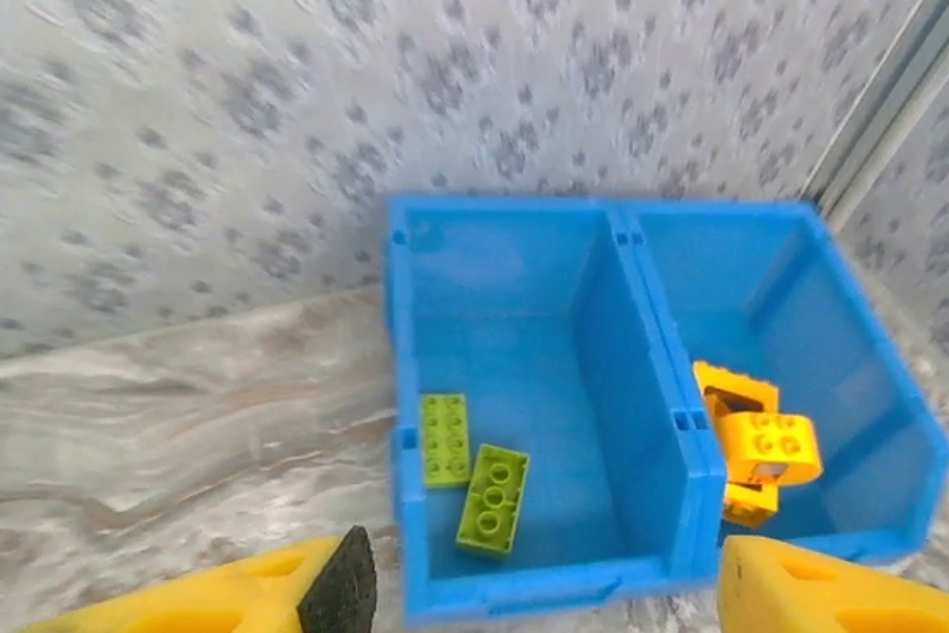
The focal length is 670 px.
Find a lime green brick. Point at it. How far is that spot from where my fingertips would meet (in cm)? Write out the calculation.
Where the fingertips would meet: pixel (541, 573), depth ≈ 9.3 cm
Lime green brick: pixel (495, 495), depth ≈ 41.2 cm
Ahead = object depth - fingertip depth = 41.2 - 9.3 = 31.9 cm
Right of the fingertips ≈ -2.4 cm
Down from the fingertips ≈ 7.2 cm
Total distance = √(ahead² + right² + down²) = √(31.9² + (-2.4)² + 7.2²) = 32.8 cm
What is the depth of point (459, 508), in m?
0.417
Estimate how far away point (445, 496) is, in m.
0.421
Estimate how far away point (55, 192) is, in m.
0.375
